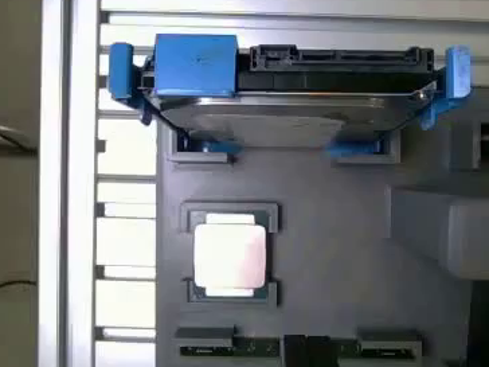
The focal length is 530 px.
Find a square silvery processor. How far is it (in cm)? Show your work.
Pixel: (229, 249)
Endpoints: (194, 257), (265, 257)
Apparent size = 265 - 194 = 71 px
True size ≈ 4.2 cm
Depth = focal length * true size / apparent size = 530 * 4.2 / 71 = 31.4 cm
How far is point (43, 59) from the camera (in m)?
0.332
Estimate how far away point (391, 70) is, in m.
0.174
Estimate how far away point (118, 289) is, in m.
0.337
